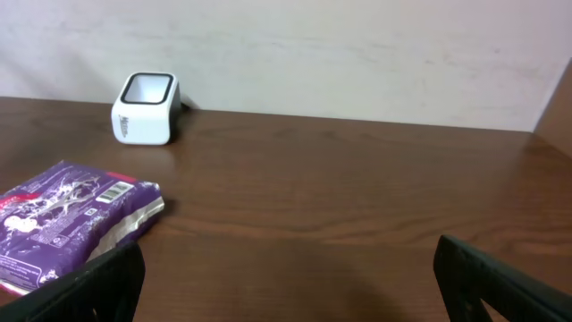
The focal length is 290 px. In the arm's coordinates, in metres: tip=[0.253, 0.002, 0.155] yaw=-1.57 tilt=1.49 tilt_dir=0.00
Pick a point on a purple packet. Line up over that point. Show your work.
Purple packet: pixel (82, 209)
Spot straight below the gripper: below the picture
Offset right in the picture ≈ -0.175 m
Offset up in the picture ≈ 0.132 m
Picture right, in the arm's axes = (cos(yaw), sin(yaw)) = (cos(-1.57), sin(-1.57)) = (0.001, -1.000)
Picture up, in the arm's axes = (-sin(yaw), cos(yaw)) = (1.000, 0.001)
Move = offset right × picture right + offset up × picture up = -0.175 × (0.001, -1.000) + 0.132 × (1.000, 0.001) = (0.132, 0.175) m
Target = tip + move = (0.253, 0.002) + (0.132, 0.175) = (0.385, 0.177) m
Length of the move = √(0.132² + 0.175²) = 0.219 m
Lined up before the move (within 0.02 m)? 0.219 ≥ 0.02, so no
